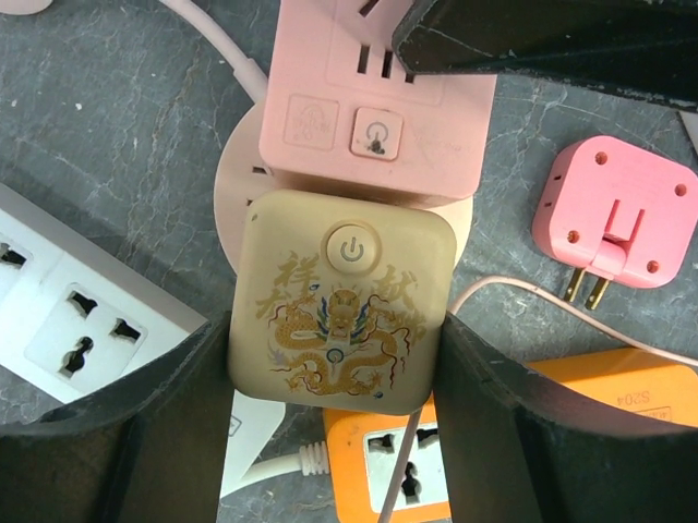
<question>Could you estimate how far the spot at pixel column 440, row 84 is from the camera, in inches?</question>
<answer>4.8 in</answer>
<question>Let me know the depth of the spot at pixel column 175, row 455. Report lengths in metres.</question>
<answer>0.088 m</answer>
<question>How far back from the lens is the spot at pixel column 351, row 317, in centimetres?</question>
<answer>12.2 cm</answer>
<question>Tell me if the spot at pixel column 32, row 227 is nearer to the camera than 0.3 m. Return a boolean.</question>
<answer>True</answer>
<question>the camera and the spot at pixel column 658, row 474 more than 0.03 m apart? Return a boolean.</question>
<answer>True</answer>
